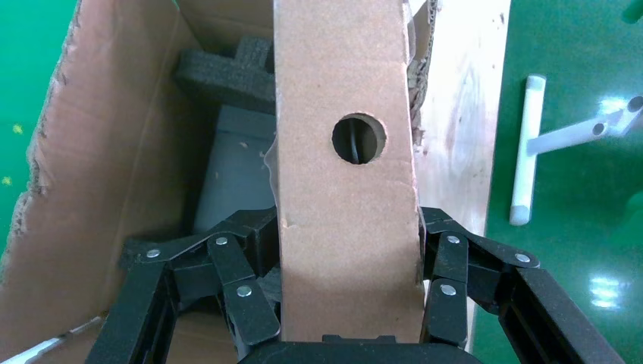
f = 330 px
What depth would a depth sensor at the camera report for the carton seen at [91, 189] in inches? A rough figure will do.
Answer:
around 13 inches
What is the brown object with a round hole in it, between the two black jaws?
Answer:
It is a narrow cardboard box.
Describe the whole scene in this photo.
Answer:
A black gripper has its jaws on either side of a narrow cardboard box with a round hole in it. To the left is a larger open cardboard box containing dark grey foam and a flat grey-blue item. The surface around them is green, with white tube-like pieces on the right.
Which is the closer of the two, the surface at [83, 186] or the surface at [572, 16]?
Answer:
the surface at [83, 186]
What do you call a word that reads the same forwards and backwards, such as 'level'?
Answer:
A word that reads the same in both directions is called a palindrome.
